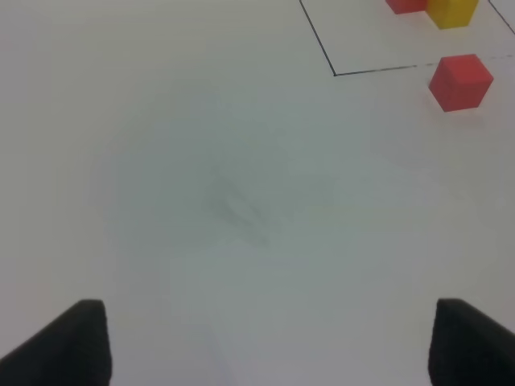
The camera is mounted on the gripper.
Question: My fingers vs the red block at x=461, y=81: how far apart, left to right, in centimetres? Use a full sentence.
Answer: Lining my fingers up with the red block at x=461, y=81 takes a sideways move of 17.5 cm to the right.

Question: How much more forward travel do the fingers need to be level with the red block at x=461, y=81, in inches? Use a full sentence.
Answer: Looking down the gripper's axis, the fingertips are behind the red block at x=461, y=81 by 13.3 in.

